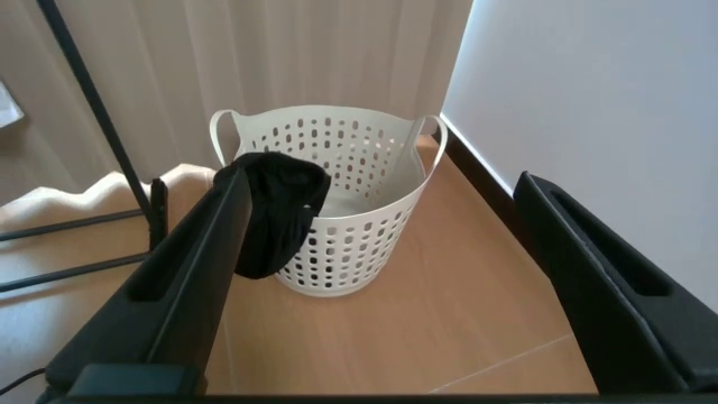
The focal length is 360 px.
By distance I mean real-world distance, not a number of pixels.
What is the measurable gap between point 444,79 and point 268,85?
58.7cm

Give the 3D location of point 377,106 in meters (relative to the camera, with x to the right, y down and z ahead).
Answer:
(0.069, -0.318, 1.224)

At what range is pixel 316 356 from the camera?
2.603 ft

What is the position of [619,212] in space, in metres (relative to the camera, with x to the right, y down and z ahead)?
(0.574, 0.025, 0.792)

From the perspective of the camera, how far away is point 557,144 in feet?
2.973

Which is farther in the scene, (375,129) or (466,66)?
(466,66)

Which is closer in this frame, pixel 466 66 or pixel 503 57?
pixel 503 57

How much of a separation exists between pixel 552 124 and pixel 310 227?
67.6 cm

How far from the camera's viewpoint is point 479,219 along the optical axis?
1.134m

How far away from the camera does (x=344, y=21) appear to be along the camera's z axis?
3.183 feet

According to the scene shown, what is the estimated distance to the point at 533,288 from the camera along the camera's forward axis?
97.1 centimetres

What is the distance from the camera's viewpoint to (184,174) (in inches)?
45.38

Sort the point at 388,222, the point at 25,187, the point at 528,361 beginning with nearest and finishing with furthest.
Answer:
the point at 388,222 → the point at 528,361 → the point at 25,187

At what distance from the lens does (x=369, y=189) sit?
1.031 m

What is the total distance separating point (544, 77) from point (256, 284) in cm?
87.9

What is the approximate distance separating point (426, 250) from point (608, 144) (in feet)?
1.635

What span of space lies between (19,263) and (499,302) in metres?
1.202

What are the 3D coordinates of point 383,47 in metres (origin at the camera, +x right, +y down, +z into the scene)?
(0.077, -0.451, 1.073)

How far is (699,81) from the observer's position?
61.8 centimetres

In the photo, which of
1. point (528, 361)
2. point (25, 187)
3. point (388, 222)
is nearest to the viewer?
point (388, 222)

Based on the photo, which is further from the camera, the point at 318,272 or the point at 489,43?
the point at 489,43

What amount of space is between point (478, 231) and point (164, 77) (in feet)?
3.169

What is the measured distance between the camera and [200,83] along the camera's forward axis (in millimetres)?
929
